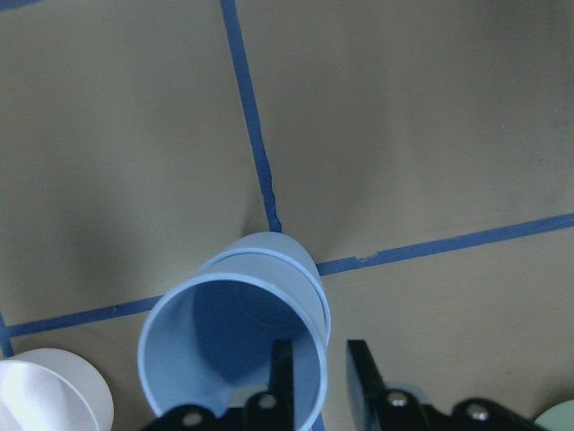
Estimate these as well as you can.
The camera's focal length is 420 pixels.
farther of pixel x=176, y=305 and pixel x=472, y=358 - Pixel x=472, y=358.
depth reading for pixel x=466, y=350 - 315 mm.
camera range to pixel x=153, y=98 - 299 mm.
